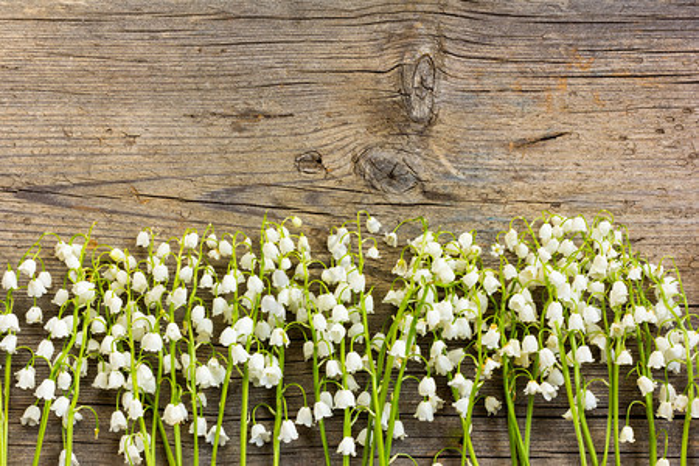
Sanity check: how long is the wood knot at column 420, row 89 really?
Answer: 3.7 cm.
width of the wood knot at column 420, row 89?
Answer: 1.7 cm.
How long is the crack in wood at column 538, row 139 physically?
Answer: 3.5 cm.
